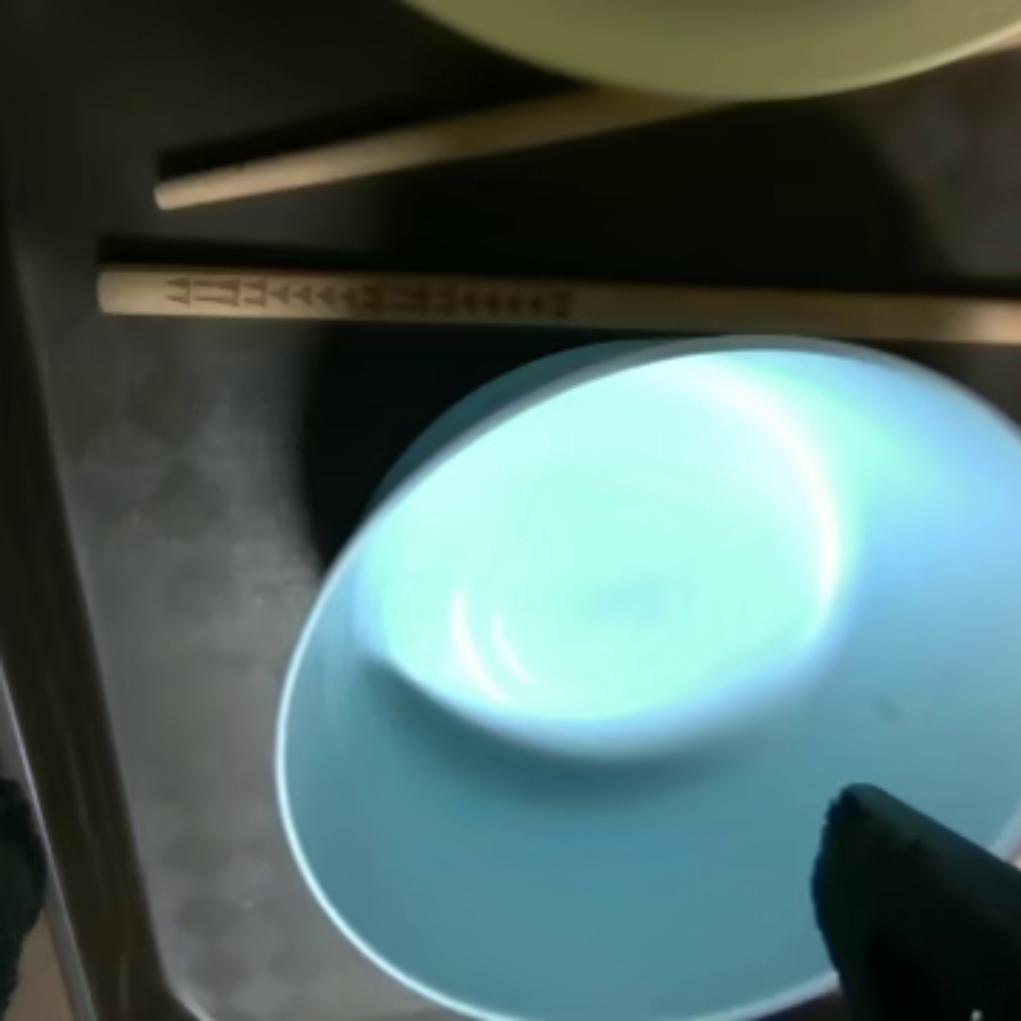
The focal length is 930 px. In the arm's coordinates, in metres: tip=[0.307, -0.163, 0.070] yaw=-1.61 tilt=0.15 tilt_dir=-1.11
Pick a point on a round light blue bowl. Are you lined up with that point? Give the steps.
Round light blue bowl: pixel (565, 889)
Going straight down, the gripper lands at: (359, 551)
Error right in the picture ≈ 0.035 m
Error up in the picture ≈ -0.060 m
Picture right, in the arm's axes = (cos(yaw), sin(yaw)) = (cos(-1.61), sin(-1.61)) = (-0.039, -0.999)
Picture up, in the arm's axes = (-sin(yaw), cos(yaw)) = (0.999, -0.039)
Move = error right · picture right + error up · picture up = 0.035 · (-0.039, -0.999) + (-0.060) · (0.999, -0.039) = (-0.061, -0.033) m
Target = tip + move = (0.307, -0.163) + (-0.061, -0.033) = (0.246, -0.196) m
Distance to move = √((-0.061)² + (-0.033)²) = 0.069 m
Lined up (within 0.02 m)? 0.069 ≥ 0.02, so no
